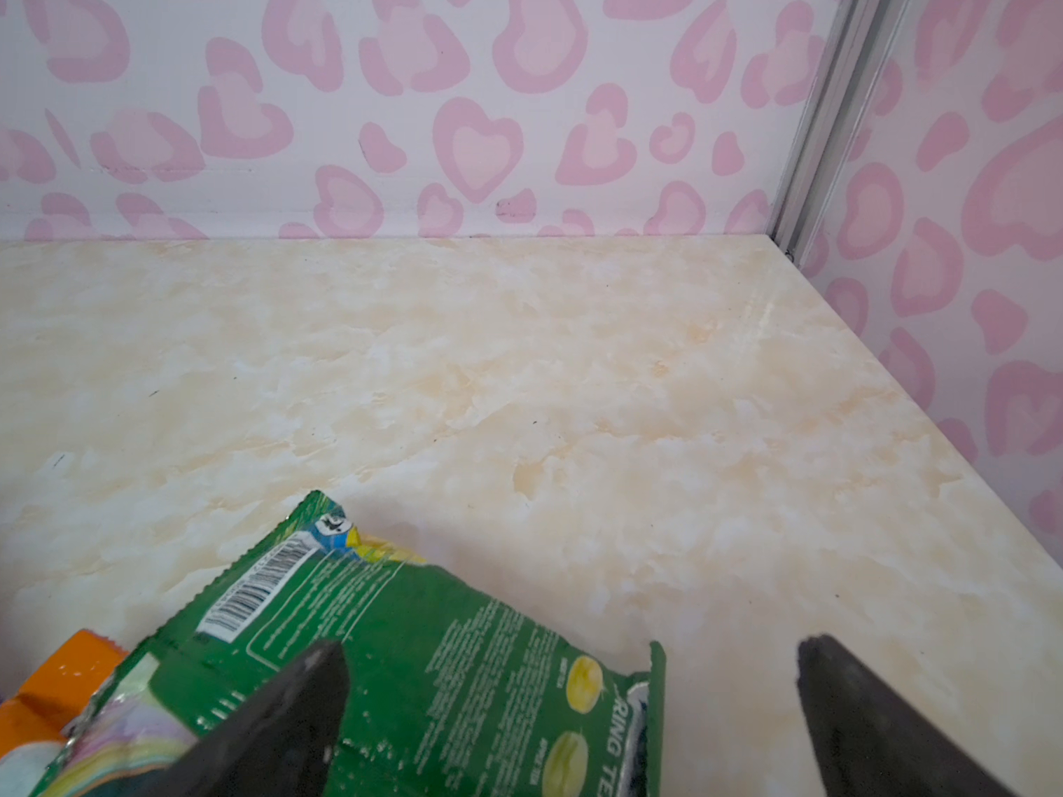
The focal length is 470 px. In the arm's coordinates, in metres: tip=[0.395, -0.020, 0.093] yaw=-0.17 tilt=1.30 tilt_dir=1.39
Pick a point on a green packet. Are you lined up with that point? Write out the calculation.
Green packet: pixel (454, 665)
Spot straight below the gripper: (557, 745)
Error right in the picture ≈ -0.030 m
Error up in the picture ≈ 0.015 m
Picture right, in the arm's axes = (cos(yaw), sin(yaw)) = (cos(-0.17), sin(-0.17)) = (0.986, -0.169)
Picture up, in the arm's axes = (-sin(yaw), cos(yaw)) = (0.169, 0.986)
Move = error right * picture right + error up * picture up = -0.030 * (0.986, -0.169) + 0.015 * (0.169, 0.986) = (-0.027, 0.020) m
Target = tip + move = (0.395, -0.020) + (-0.027, 0.020) = (0.368, 0.000) m
Length of the move = sqrt((-0.027)^2 + 0.020^2) = 0.034 m
Lined up (within 0.02 m)? 0.034 >= 0.02, so no
